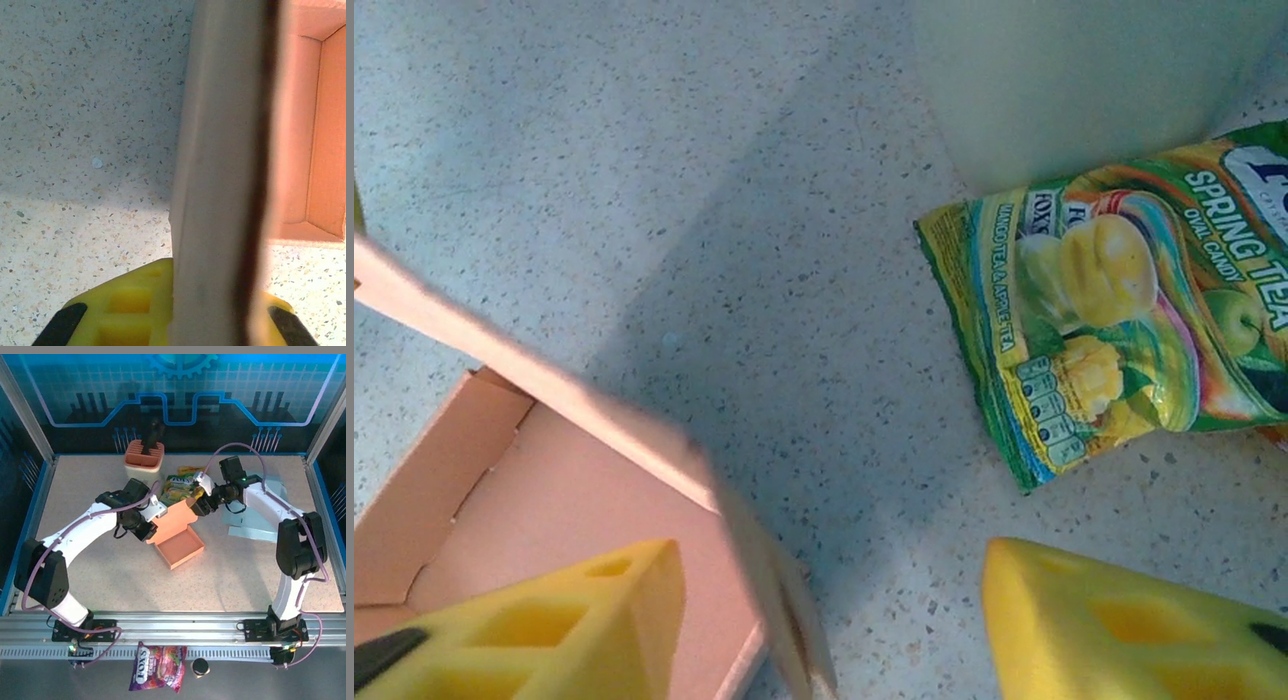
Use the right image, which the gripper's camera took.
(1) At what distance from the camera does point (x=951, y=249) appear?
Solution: 25.4cm
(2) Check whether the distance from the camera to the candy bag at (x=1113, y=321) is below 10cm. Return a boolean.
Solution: false
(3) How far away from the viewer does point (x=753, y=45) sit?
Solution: 34.2cm
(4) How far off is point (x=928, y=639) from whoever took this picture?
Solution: 20.8cm
